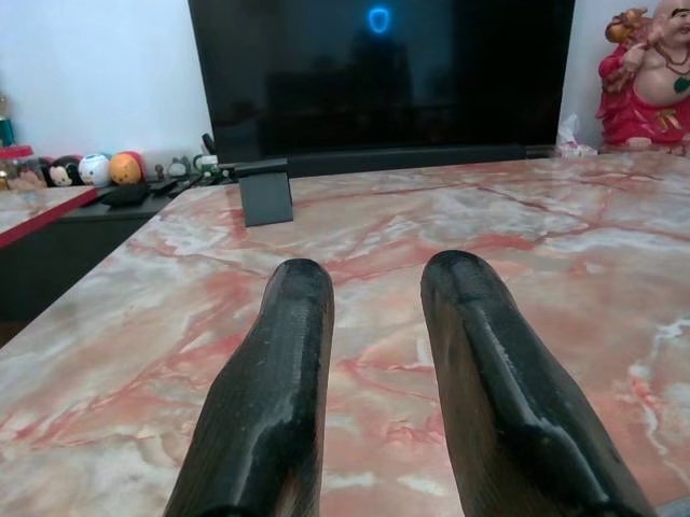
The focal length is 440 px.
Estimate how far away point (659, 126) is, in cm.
123.0
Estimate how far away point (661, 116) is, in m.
1.23
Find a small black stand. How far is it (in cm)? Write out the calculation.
Position in the image: (264, 182)
Edges: (260, 162), (269, 223)
Size in the image = √((269 - 260)² + (223 - 162)²) = 62 px
True size ≈ 8.3 cm
Distance from the camera = focal length · true size / size in the image = 440 · 8.3 / 62 = 58.9 cm
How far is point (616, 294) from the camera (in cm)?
36.0
